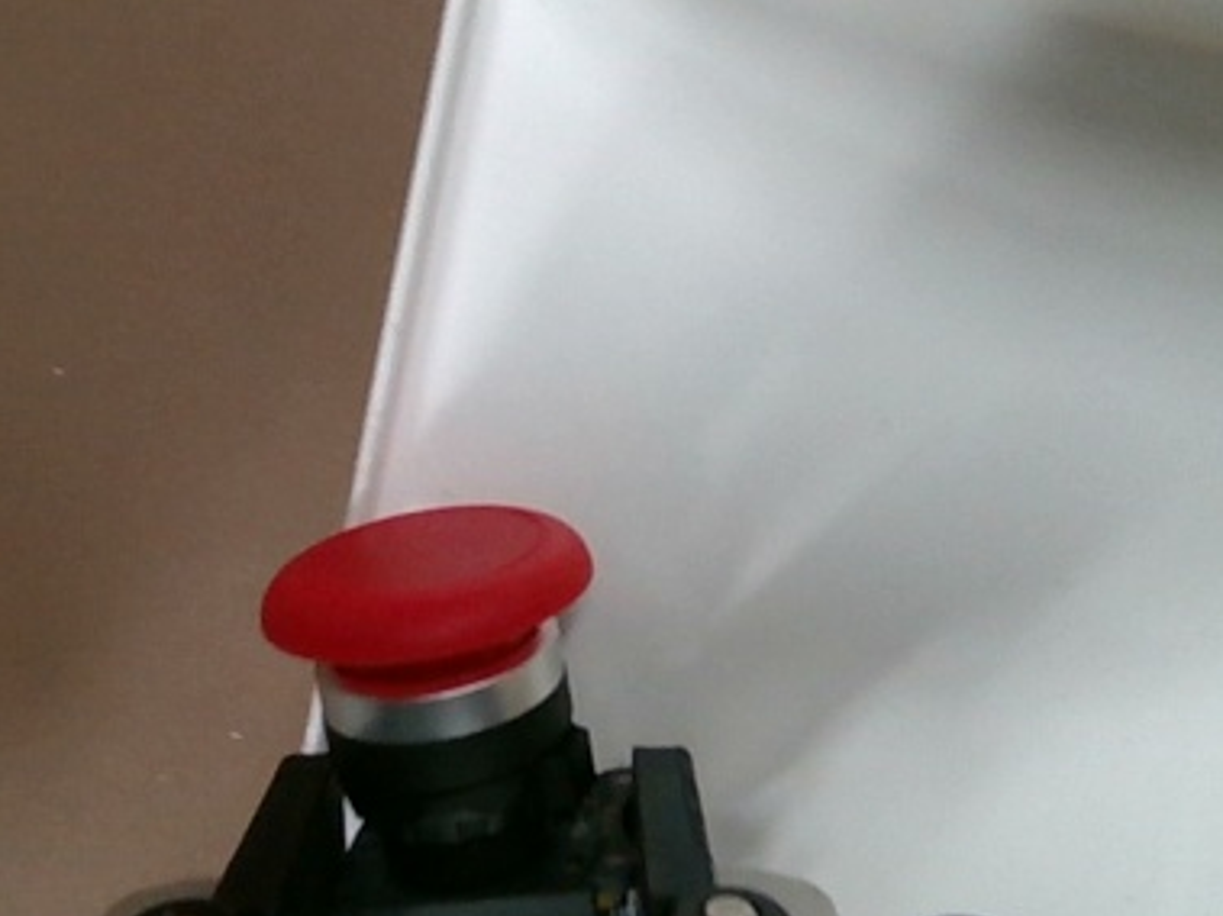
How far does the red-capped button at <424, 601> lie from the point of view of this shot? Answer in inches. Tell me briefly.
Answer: Roughly 5.4 inches.
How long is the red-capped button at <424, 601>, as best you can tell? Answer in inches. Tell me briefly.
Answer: Around 1.5 inches long.
